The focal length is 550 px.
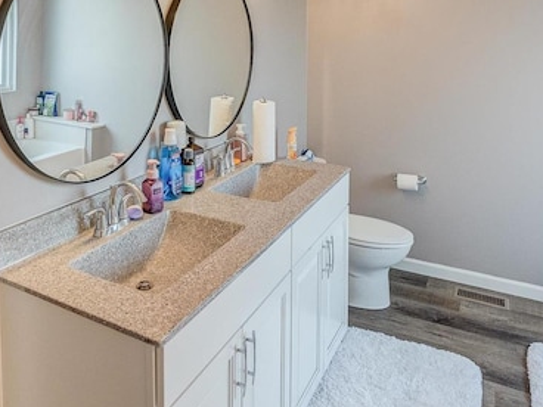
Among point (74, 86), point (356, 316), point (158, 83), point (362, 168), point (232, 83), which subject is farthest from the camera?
point (362, 168)

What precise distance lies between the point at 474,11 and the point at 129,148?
7.35 ft

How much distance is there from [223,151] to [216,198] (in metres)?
0.48

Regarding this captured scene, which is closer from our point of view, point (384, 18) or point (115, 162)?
point (115, 162)

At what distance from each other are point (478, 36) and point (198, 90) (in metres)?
1.75

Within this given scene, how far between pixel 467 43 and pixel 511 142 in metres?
0.60

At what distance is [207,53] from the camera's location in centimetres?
232

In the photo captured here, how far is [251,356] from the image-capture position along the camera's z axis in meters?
1.62

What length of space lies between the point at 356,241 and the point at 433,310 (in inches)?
24.3

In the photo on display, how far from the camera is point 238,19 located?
255cm

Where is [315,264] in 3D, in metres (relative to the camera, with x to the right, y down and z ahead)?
(0.16, 0.23, 2.19)

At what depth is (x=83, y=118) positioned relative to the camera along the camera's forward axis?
1635mm

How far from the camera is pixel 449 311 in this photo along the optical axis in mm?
3163

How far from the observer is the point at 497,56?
10.4 ft

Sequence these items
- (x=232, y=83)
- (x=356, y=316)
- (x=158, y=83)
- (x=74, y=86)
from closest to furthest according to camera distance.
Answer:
(x=74, y=86), (x=158, y=83), (x=232, y=83), (x=356, y=316)

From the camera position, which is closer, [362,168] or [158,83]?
[158,83]

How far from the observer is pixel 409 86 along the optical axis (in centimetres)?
337

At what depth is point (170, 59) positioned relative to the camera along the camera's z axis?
2054mm

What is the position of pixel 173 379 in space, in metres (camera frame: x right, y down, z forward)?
(-0.21, 0.38, 1.20)

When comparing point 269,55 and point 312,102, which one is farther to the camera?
point 312,102

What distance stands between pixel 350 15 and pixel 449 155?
1025 mm

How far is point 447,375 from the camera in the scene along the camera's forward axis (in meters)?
2.55

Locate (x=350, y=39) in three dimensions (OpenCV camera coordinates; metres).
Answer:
(0.48, -1.01, 3.44)
